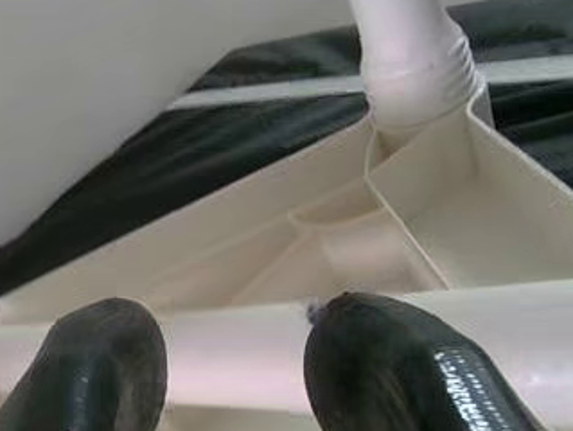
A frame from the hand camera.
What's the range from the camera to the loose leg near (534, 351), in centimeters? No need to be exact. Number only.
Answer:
18
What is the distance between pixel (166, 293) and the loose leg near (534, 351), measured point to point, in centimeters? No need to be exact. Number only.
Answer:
20
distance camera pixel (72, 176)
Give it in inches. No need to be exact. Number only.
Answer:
24
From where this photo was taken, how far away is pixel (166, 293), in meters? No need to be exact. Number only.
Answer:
0.34
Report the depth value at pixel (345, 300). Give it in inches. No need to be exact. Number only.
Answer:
4
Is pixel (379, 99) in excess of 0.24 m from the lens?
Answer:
Yes
